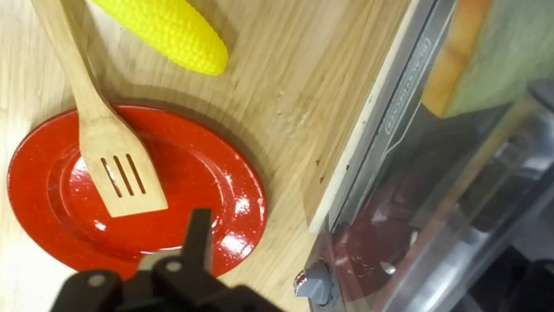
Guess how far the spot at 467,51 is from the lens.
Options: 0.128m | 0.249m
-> 0.249m
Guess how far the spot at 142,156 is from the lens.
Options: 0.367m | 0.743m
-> 0.367m
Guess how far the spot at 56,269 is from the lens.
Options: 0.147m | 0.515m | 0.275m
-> 0.515m
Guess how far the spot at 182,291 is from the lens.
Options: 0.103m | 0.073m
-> 0.103m
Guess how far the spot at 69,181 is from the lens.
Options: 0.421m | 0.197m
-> 0.421m
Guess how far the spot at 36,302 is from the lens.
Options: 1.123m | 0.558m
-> 0.558m
